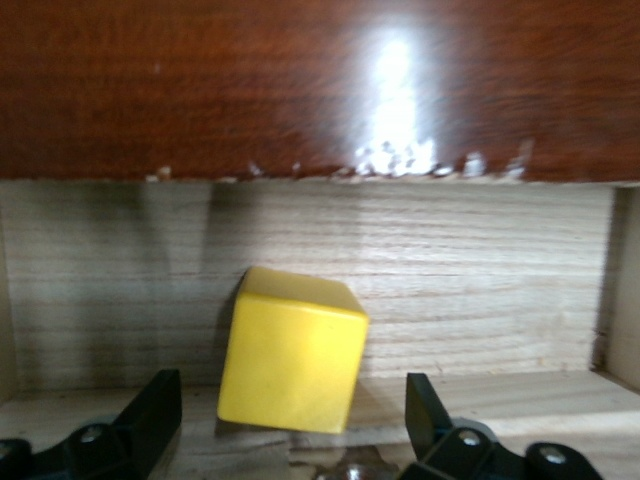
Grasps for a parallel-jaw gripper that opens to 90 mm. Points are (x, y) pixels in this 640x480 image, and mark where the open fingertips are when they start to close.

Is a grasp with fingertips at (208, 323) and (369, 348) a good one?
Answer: Yes

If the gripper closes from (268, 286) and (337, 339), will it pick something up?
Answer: No

